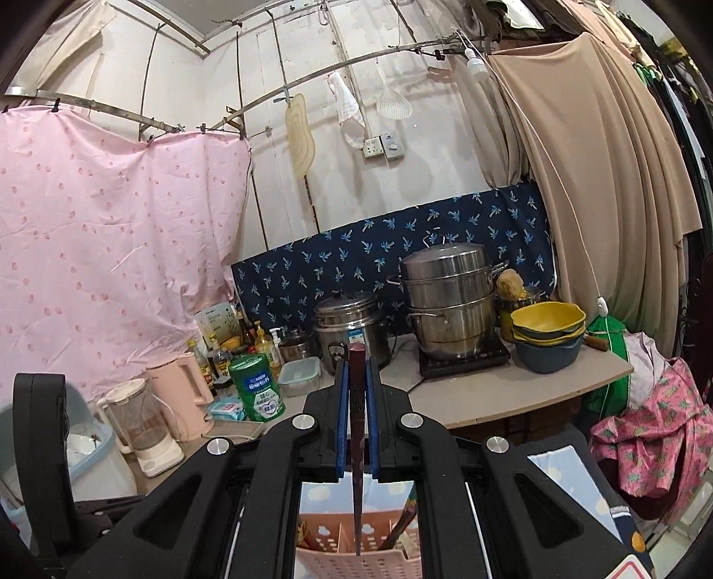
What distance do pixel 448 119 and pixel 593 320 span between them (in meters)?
1.095

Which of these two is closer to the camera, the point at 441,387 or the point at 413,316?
the point at 441,387

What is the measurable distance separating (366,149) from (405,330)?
0.824m

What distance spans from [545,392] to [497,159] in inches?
36.65

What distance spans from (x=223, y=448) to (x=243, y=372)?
724mm

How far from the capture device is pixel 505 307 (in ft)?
2.818

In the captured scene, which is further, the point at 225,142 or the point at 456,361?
the point at 225,142

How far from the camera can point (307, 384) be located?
860 mm

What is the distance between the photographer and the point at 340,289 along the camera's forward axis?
3.860ft

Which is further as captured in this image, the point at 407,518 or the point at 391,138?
the point at 391,138

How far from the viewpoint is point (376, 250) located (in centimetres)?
110.4

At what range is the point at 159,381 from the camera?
1.909 feet

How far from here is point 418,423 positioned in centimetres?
7.4

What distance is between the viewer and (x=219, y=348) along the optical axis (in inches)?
38.30

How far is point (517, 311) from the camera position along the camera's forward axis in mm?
742

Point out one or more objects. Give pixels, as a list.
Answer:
- dark red chopstick (357, 454)
- pink utensil basket (354, 560)

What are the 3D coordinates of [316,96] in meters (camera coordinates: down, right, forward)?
(-1.021, -0.212, 1.105)

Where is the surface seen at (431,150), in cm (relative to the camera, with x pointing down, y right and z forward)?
(-67.0, 33.0, 108.6)
